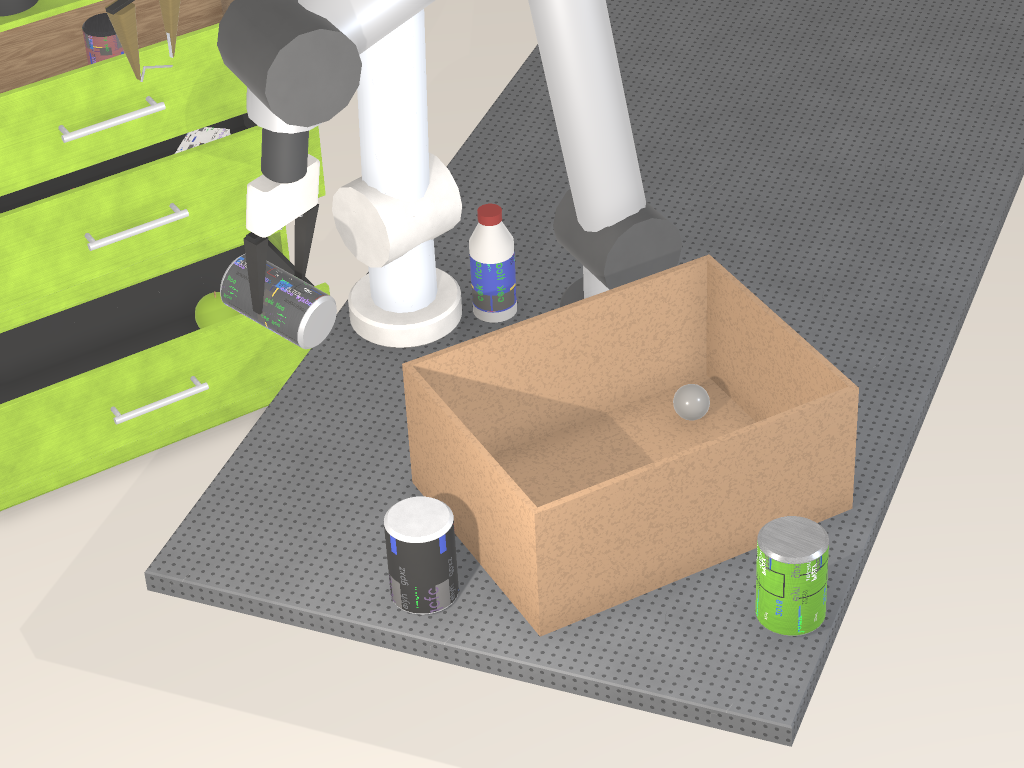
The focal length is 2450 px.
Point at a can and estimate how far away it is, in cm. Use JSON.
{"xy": [791, 575], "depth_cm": 251.9}
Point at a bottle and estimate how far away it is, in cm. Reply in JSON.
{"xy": [492, 267], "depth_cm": 299.5}
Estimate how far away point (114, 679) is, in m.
3.576
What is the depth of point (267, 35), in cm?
247.9
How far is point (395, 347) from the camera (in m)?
3.010
